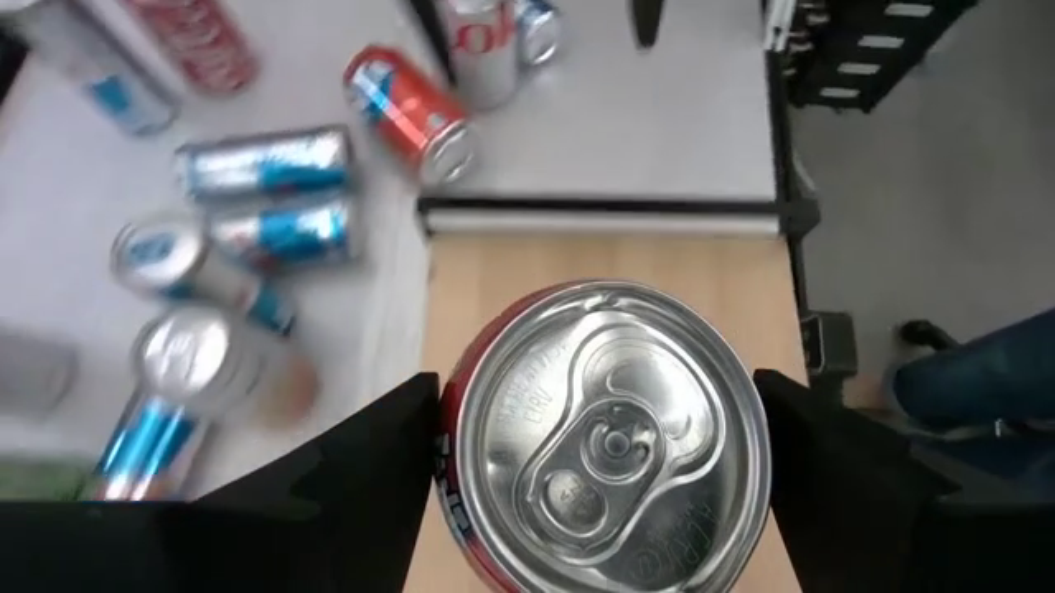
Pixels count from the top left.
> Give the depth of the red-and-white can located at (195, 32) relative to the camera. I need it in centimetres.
43.3cm.
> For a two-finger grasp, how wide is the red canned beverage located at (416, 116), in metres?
0.063m.
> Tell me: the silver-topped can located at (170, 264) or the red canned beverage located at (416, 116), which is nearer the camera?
The silver-topped can.
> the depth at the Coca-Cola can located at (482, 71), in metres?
0.460m.
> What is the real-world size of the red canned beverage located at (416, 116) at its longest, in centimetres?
13.2cm.
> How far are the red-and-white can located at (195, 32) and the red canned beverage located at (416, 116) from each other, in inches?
7.8in.
